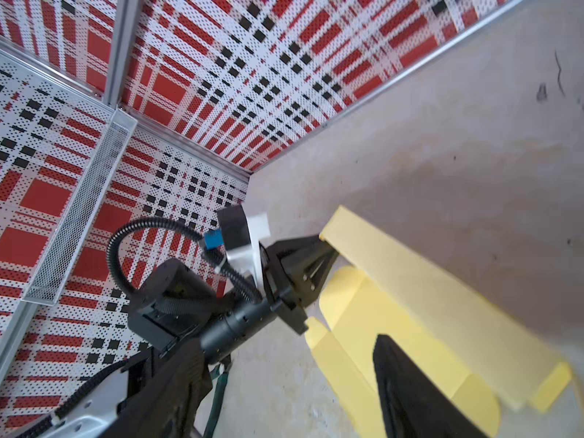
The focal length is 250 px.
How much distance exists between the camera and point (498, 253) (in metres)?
0.282

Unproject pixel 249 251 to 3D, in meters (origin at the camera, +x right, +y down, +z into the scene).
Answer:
(-0.040, 0.028, 0.229)

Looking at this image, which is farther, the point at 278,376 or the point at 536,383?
the point at 278,376

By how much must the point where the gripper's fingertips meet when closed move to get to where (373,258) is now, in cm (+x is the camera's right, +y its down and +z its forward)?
(7.5, -1.6, 12.3)

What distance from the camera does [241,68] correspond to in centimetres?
56.2

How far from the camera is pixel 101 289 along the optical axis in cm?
61.1

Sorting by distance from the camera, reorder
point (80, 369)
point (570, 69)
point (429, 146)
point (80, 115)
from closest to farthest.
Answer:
point (570, 69), point (429, 146), point (80, 369), point (80, 115)

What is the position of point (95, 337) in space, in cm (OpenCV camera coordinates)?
(-47.9, 26.8, 58.9)

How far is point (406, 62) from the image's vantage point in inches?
19.98

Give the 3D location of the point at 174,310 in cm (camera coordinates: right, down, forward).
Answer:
(-11.0, 8.0, 23.0)

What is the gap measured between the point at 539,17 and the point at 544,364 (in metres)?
0.418

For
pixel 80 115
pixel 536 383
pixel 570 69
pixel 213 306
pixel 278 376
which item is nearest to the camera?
pixel 536 383

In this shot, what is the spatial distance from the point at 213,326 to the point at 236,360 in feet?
1.284

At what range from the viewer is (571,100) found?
10.88 inches

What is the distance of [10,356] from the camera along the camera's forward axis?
47.8 centimetres

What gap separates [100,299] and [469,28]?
944 mm

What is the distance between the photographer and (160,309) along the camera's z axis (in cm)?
22.4

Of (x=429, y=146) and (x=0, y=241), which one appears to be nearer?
(x=429, y=146)

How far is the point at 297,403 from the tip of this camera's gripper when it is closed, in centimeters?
40.6

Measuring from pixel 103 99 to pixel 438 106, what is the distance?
2.586 feet

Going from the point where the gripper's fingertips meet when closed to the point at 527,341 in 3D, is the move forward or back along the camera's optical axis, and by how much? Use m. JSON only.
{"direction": "forward", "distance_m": 0.055}

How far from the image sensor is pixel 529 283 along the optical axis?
25.6cm

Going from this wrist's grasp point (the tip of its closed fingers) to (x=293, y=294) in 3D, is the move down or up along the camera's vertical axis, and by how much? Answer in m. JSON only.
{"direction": "down", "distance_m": 0.022}

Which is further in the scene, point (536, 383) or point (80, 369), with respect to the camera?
point (80, 369)

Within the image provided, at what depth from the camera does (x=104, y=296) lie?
61.3cm

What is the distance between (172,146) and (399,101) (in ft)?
2.227

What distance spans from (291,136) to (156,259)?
529 millimetres
